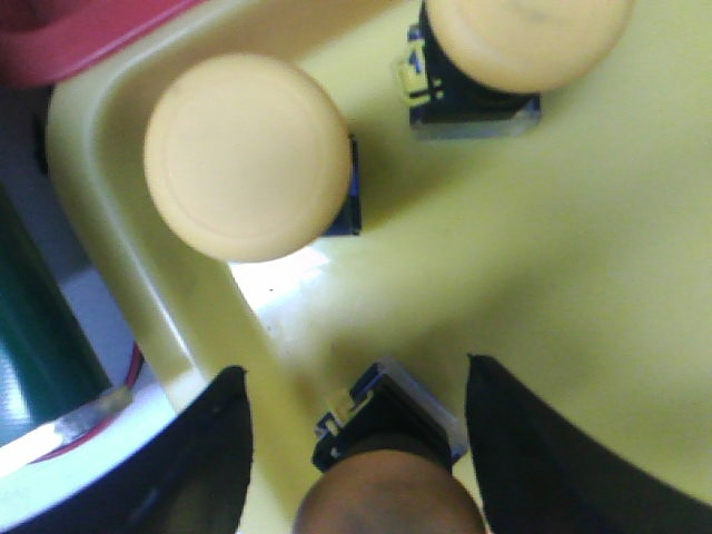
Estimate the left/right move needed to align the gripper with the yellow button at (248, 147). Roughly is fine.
2 cm to the left to line up with the yellow button at (248, 147).
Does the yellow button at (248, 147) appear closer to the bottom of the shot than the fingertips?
No.
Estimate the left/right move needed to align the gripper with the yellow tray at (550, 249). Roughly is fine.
6 cm to the right to line up with the yellow tray.
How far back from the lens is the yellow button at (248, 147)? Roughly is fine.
About 10 cm from the camera.
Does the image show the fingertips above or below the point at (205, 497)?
The fingertips appear above the point at (205, 497) in the image.
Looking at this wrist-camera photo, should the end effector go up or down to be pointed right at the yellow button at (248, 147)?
Go up to aim at the yellow button at (248, 147).
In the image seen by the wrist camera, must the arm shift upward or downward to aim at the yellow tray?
Up, in its own frame.
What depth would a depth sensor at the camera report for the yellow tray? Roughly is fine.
About 18 cm from the camera.
